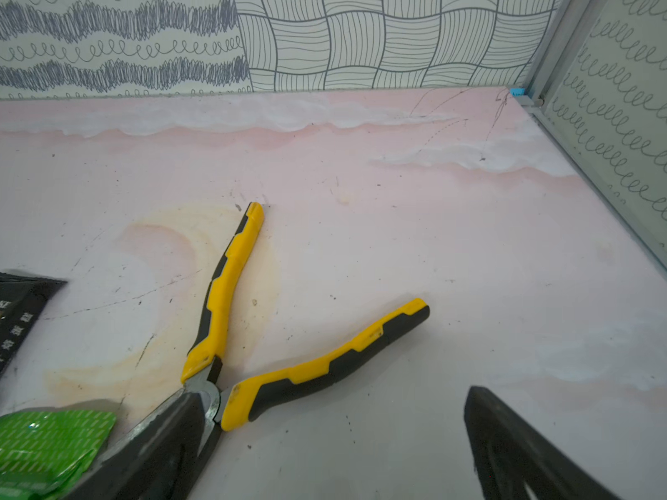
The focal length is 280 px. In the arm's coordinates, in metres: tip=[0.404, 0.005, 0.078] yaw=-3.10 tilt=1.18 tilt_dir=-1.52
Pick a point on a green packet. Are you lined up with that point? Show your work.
Green packet: at (33, 452)
Where the gripper would land, going straight down: (332, 437)
Error right in the image ≈ -0.142 m
Error up in the image ≈ -0.008 m
Image right, in the arm's axes = (cos(yaw), sin(yaw)) = (cos(-3.10), sin(-3.10)) = (-0.999, -0.042)
Image up, in the arm's axes = (-sin(yaw), cos(yaw)) = (0.042, -0.999)
Move = error right × image right + error up × image up = -0.142 × (-0.999, -0.042) + (-0.008) × (0.042, -0.999) = (0.142, 0.014) m
Goal = tip + move = (0.404, 0.005) + (0.142, 0.014) = (0.546, 0.019) m
Distance to move = √(0.142² + 0.014²) = 0.143 m
Lined up (within 0.02 m)? 0.143 ≥ 0.02, so no
